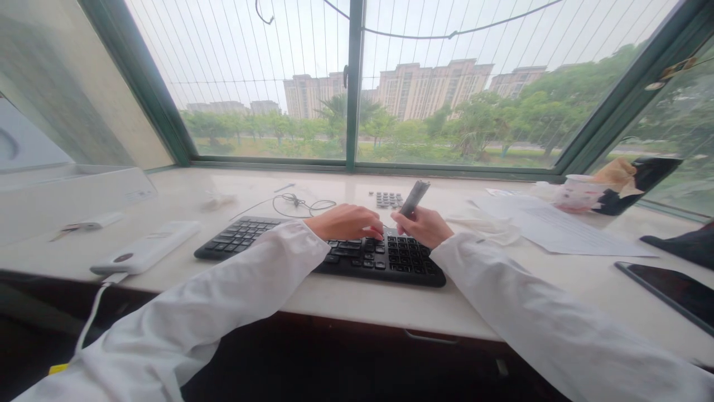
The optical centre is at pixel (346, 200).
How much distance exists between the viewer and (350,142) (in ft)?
2.53

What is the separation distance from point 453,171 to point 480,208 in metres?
0.42

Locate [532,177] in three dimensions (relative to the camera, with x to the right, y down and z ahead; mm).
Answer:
(839, -137, 780)

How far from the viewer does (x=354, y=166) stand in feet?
2.77

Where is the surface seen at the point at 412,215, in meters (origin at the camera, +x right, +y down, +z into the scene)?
(0.119, 0.038, 0.318)

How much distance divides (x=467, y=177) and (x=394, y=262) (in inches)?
31.13

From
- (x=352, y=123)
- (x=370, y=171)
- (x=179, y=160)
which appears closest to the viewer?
(x=352, y=123)

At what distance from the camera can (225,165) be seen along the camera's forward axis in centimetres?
98.9

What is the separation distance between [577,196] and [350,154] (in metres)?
0.77

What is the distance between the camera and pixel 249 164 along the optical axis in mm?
962

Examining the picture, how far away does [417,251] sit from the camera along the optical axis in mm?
316

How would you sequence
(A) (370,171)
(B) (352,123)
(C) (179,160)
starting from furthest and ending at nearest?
(C) (179,160)
(A) (370,171)
(B) (352,123)

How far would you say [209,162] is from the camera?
0.98 meters

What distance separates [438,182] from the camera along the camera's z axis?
79.4cm

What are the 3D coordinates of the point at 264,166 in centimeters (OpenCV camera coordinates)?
(-45.6, -24.7, 94.9)

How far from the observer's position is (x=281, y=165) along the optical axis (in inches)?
36.61

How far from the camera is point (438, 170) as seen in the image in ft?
2.75

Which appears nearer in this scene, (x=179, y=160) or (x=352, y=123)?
(x=352, y=123)

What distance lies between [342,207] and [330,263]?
127 millimetres

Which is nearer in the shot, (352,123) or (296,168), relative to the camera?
(352,123)

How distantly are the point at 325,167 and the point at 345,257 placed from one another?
0.69 meters

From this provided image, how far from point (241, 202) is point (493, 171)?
104.9cm
